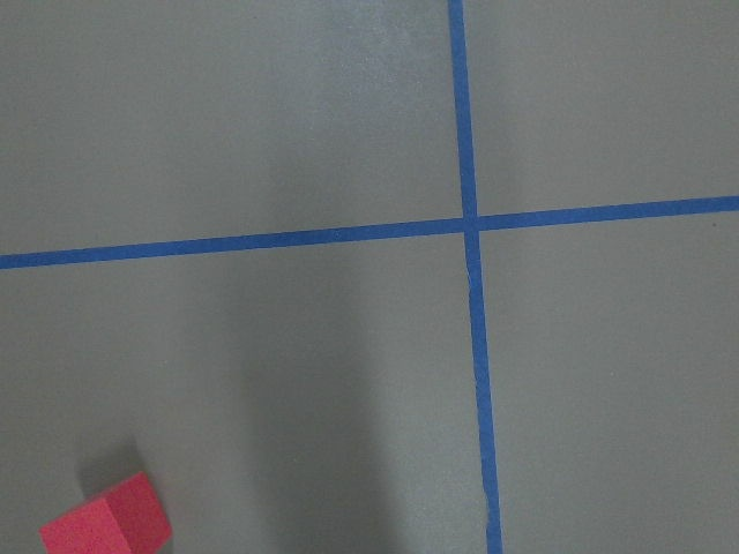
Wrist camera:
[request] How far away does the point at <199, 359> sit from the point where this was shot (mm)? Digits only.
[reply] 382
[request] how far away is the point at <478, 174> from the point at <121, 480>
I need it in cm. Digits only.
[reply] 33.6
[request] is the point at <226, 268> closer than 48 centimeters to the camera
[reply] Yep.
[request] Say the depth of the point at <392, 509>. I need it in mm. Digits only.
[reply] 371
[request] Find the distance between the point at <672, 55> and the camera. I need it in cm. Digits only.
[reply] 36.0
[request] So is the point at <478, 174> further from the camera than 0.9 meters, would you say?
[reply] Nope.
